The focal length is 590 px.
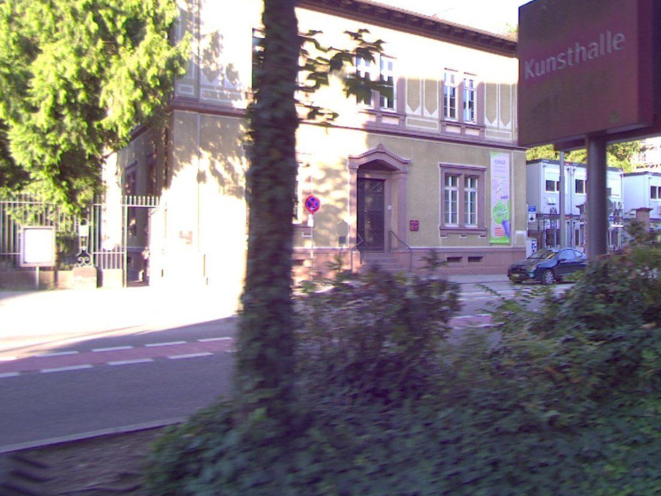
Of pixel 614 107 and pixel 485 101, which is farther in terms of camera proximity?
pixel 485 101

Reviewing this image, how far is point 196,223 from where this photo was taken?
65.9ft

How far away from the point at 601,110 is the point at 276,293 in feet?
10.0

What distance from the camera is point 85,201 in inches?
766

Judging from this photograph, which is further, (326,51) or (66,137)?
(66,137)

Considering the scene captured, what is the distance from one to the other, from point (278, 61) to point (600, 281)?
302 cm

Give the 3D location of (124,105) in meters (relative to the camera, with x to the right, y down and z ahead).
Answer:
(-4.88, -3.27, 14.36)

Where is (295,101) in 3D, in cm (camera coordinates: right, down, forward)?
(-17, -71, 295)

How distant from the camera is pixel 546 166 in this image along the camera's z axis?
3058 centimetres

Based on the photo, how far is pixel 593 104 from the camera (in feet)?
14.7

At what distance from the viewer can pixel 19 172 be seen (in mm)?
18599

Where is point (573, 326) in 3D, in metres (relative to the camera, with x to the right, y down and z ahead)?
(1.84, 0.57, 4.34)

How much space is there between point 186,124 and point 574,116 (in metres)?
16.8

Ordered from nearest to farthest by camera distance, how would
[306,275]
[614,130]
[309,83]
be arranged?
[309,83] < [306,275] < [614,130]

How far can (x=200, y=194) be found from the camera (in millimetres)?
20144

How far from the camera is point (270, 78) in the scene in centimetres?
291

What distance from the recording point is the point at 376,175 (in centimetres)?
2444

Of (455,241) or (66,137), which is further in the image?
(455,241)

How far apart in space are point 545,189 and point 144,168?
2003 cm

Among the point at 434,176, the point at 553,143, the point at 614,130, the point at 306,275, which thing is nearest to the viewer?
the point at 306,275

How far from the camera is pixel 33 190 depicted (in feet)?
60.3

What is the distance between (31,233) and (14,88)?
428 centimetres

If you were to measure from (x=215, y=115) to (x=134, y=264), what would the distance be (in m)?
7.32
